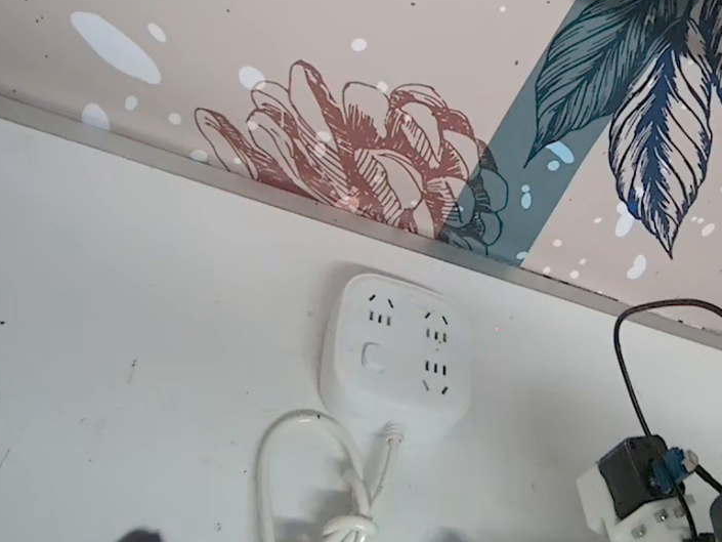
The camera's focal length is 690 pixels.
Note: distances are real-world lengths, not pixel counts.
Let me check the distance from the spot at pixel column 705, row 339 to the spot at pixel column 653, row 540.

About 39.9 centimetres.

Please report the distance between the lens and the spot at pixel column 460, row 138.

That's 55.7 centimetres.

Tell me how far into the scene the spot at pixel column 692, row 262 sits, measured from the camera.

It's about 64.1 centimetres away.

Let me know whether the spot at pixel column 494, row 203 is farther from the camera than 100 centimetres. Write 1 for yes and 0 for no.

0

